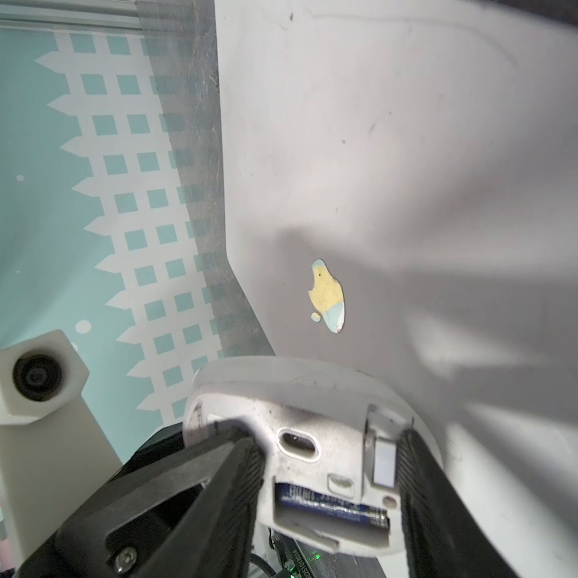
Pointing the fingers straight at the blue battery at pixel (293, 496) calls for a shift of 1.1 centimetres to the left and 3.2 centimetres down.
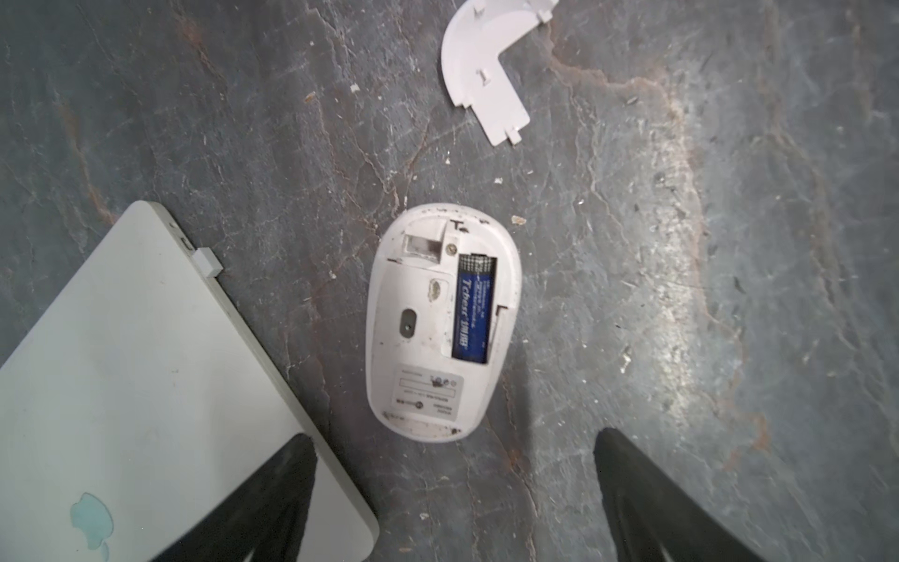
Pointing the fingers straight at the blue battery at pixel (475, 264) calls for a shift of 0.8 centimetres to the right and 3.8 centimetres up.
